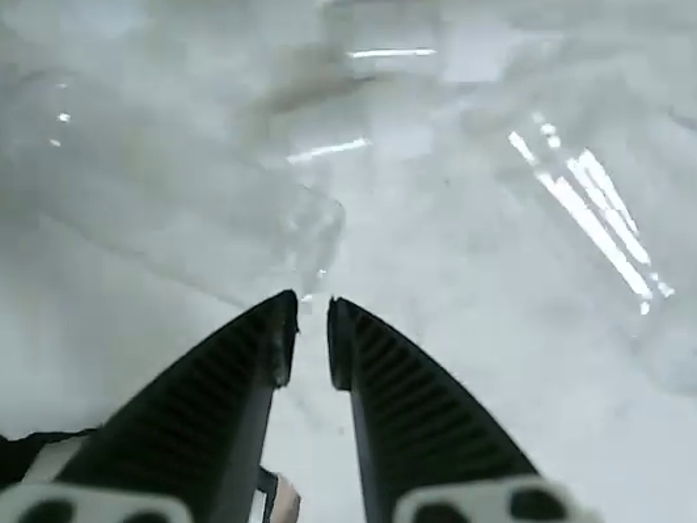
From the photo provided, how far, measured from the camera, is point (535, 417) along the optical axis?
0.235 meters

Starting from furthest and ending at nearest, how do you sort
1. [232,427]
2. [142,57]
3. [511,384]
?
[511,384]
[142,57]
[232,427]

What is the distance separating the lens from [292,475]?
0.257 meters

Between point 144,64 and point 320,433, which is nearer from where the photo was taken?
point 144,64

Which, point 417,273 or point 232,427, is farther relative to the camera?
point 417,273

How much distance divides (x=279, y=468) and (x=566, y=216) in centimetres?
15.8

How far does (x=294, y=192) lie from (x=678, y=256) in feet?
0.420

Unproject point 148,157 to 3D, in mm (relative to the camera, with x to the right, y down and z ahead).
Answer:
(-64, -33, 189)

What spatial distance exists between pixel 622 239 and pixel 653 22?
6.7 centimetres

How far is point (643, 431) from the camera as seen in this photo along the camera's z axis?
9.31 inches

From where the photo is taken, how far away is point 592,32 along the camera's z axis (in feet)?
0.535

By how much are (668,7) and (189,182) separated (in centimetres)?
14.9

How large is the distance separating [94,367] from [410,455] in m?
0.180

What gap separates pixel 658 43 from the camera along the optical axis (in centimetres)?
16.3

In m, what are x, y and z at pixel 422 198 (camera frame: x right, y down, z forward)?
(0.024, -0.020, 0.191)

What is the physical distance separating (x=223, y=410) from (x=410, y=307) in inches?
4.81

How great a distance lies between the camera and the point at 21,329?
0.225 metres

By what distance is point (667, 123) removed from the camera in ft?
0.571

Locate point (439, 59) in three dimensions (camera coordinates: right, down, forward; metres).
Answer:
(0.026, -0.057, 0.167)

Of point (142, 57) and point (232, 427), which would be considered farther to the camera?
point (142, 57)

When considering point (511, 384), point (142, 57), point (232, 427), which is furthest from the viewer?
point (511, 384)

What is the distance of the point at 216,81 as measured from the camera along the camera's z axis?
17.5 cm

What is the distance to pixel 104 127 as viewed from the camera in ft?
0.605
